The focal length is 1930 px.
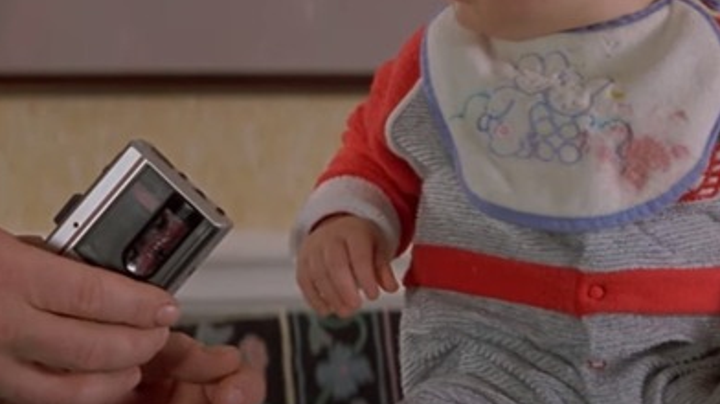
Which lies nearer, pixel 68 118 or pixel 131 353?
pixel 131 353

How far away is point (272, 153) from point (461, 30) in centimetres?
92

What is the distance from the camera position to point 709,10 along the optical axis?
47.9 inches

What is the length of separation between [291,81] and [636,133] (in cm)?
98

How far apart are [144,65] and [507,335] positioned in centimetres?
100

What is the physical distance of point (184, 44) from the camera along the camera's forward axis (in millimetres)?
2058

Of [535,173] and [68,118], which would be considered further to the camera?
[68,118]

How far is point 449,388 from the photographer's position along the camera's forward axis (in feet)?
3.65

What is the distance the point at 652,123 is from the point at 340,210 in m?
0.20

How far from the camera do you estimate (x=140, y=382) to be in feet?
4.06

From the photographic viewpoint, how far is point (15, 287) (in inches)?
41.5

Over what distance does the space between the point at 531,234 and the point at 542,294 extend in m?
0.04

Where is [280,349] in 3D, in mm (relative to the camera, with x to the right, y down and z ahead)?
(-85, 157, 2061)

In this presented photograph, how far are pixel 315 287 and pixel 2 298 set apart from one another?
0.70 ft

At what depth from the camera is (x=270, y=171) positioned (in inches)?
83.0

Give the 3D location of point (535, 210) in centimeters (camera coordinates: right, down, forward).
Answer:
(10, 0, 113)

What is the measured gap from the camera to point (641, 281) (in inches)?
44.0

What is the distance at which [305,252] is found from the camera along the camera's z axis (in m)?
1.20

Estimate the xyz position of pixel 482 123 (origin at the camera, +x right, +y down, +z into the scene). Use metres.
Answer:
(0.07, -0.05, 1.16)

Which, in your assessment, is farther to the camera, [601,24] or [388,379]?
[388,379]

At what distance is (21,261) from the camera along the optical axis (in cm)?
106
